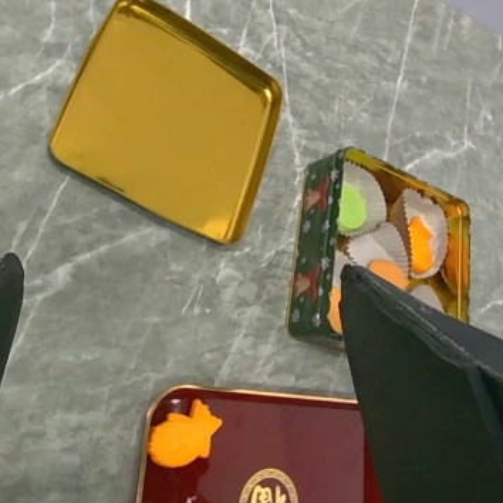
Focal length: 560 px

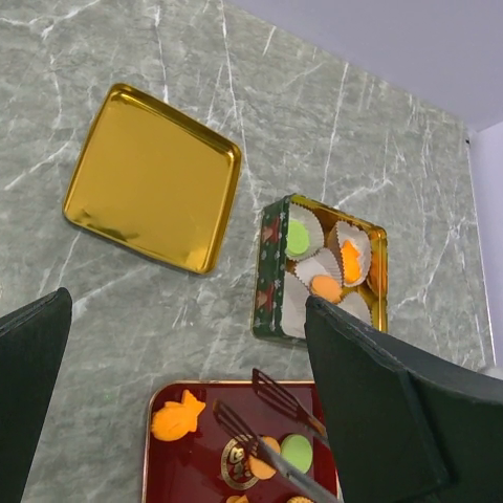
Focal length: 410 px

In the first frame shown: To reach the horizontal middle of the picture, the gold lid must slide right.
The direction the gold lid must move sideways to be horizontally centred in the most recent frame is right.
